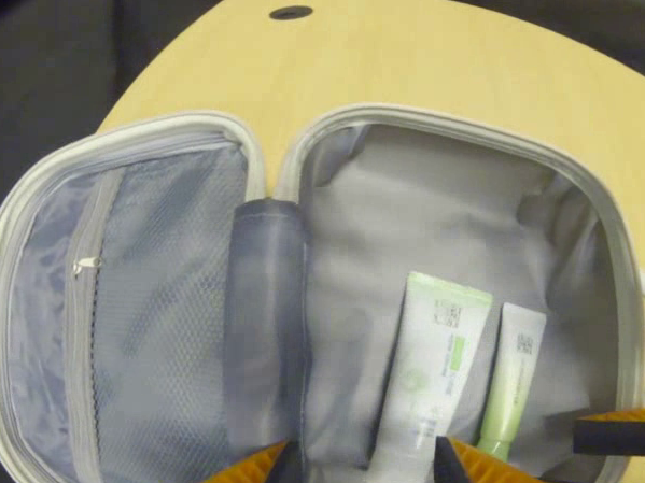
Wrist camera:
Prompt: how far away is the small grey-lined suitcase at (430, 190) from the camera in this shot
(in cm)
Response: 24.7 cm

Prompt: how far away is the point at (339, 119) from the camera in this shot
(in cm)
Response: 20.3 cm

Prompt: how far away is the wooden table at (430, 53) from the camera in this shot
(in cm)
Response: 32.1 cm

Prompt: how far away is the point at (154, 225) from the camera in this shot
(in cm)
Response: 20.4 cm

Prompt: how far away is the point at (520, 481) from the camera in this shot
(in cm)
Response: 7.6 cm

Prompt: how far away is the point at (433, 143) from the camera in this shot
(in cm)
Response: 22.0 cm

